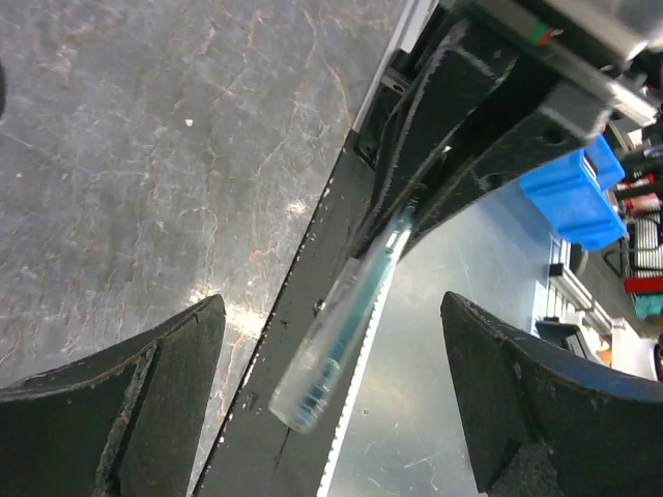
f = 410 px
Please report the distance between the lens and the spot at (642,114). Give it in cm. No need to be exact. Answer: 13 cm or so.
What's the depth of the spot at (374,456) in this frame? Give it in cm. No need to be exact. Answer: I'd say 43 cm.
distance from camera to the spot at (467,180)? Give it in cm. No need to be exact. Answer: The camera is 16 cm from the spot at (467,180).
